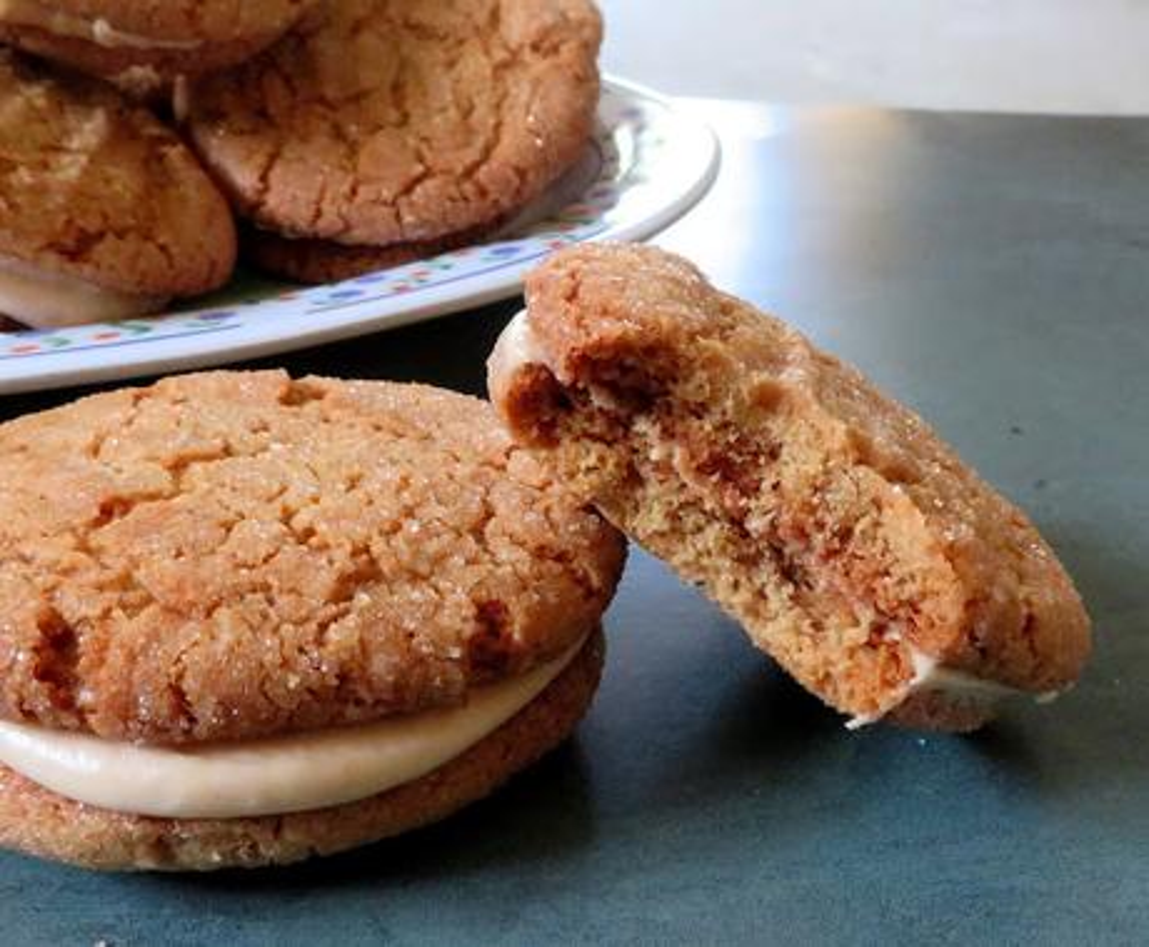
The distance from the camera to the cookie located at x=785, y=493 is twenty-eight centimetres.
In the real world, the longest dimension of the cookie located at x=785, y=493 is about seven centimetres.
